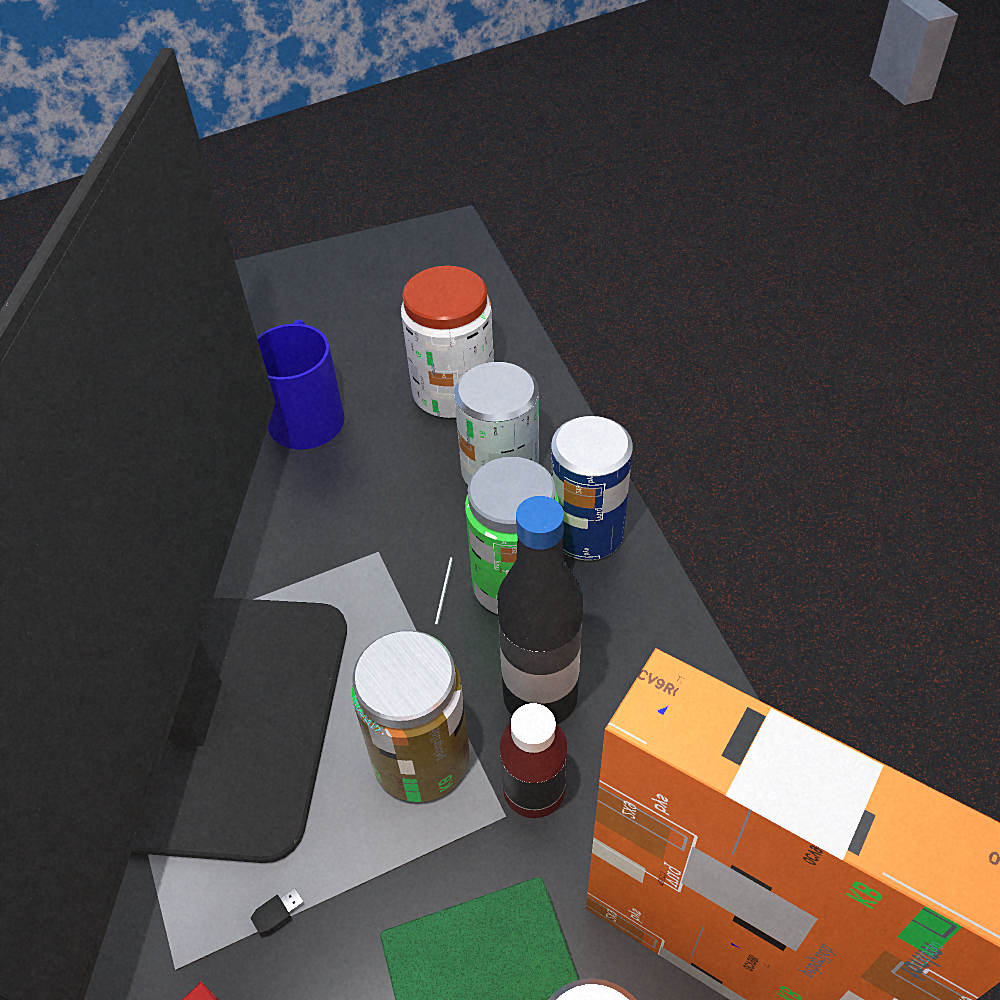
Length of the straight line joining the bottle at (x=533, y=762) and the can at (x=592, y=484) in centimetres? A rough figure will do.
23

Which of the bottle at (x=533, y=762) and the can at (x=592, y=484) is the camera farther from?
can

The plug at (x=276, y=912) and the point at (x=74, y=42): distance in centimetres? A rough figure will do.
278

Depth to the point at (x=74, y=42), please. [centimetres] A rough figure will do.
276

